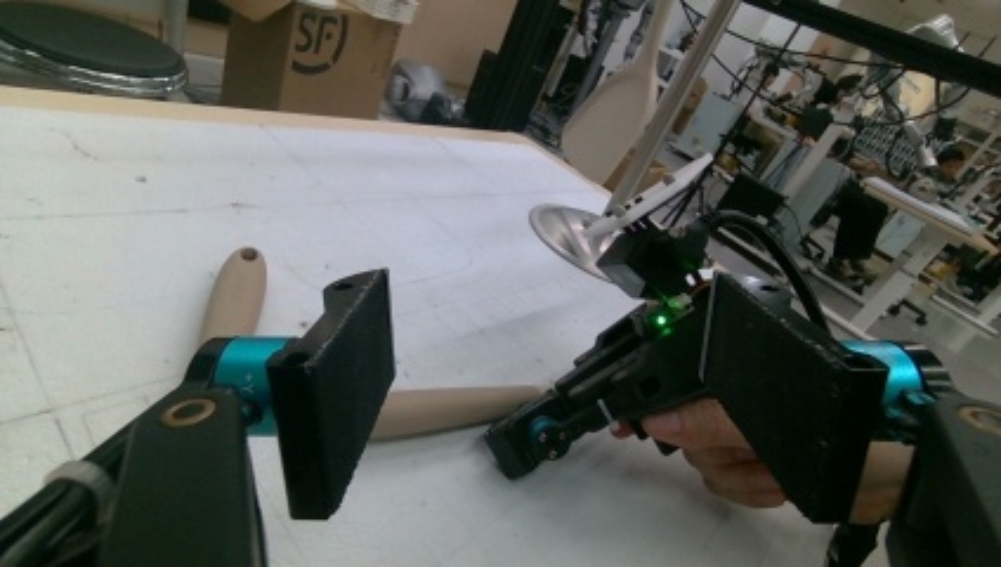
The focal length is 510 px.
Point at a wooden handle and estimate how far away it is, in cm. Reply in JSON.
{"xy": [449, 407], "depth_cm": 23.6}
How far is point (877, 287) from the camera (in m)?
2.654
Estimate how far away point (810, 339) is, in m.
0.073
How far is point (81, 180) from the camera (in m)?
0.288
